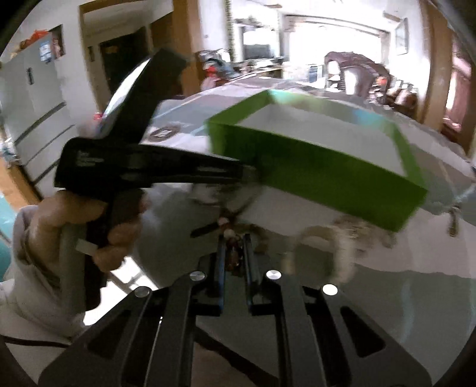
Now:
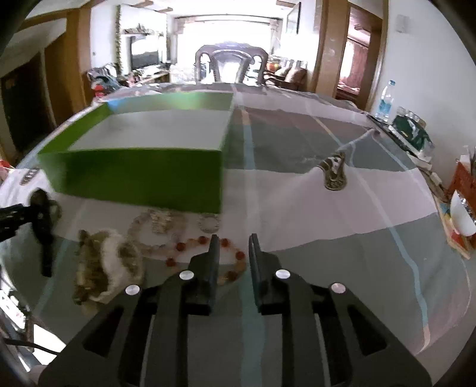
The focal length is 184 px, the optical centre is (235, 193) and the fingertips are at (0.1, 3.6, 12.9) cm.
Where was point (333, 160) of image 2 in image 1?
[454, 210]
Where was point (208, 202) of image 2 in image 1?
[394, 223]
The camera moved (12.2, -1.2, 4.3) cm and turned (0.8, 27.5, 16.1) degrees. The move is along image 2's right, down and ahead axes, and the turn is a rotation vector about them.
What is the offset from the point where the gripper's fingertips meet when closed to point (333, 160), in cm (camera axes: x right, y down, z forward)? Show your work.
Match in image 1: (454, 210)
Lens distortion: too large to triangulate
Depth ≈ 23.9 cm
Right of the camera ≈ 14.4 cm
Down from the camera ≈ -4.8 cm
Offset = (right, down, depth) - fingertips = (14.4, -4.8, 23.9) - (0.1, 3.6, 12.9) = (14.3, -8.4, 11.0) cm
Between the fingers? no
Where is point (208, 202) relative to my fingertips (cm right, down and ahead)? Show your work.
Match in image 1: (394, 223)
Lens distortion: too large to triangulate
Depth ≈ 17.7 cm
Right of the camera = (x - centre x) × depth / focal length = (208 - 235) × 17.7 / 184 = -2.6 cm
Down from the camera = (y - centre y) × depth / focal length = (202 - 193) × 17.7 / 184 = 0.9 cm
Offset = (right, down, depth) - fingertips = (-2.6, 0.9, 17.7) - (0.1, 3.6, 12.9) = (-2.7, -2.7, 4.8) cm
Between the fingers? no
